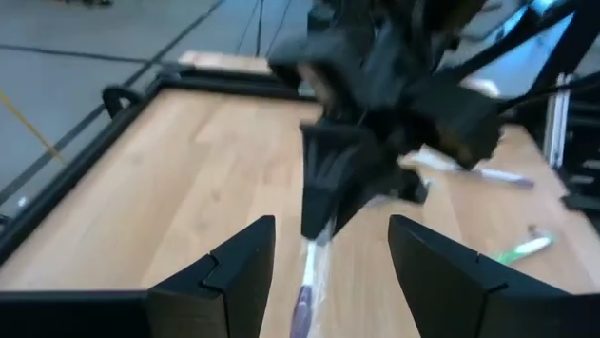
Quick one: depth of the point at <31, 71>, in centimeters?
241.2 cm

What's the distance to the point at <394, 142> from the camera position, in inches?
8.6 in

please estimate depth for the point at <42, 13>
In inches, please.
128.3 in

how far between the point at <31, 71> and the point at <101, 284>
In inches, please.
115.9 in

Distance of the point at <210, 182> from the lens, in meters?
0.447 m

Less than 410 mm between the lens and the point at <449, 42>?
yep

